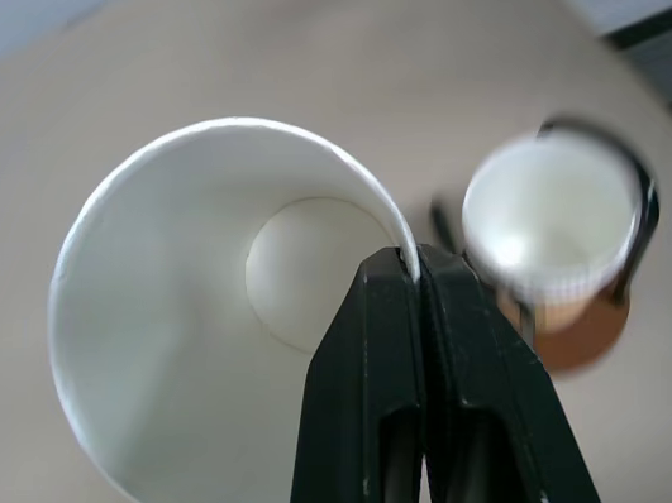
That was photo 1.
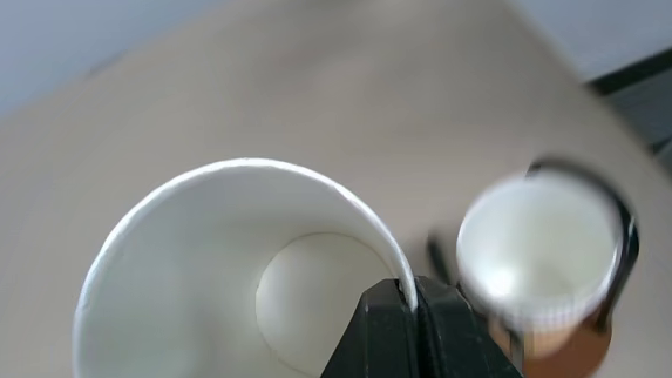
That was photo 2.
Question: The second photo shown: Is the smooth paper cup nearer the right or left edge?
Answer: right

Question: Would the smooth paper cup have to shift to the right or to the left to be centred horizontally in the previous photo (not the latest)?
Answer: left

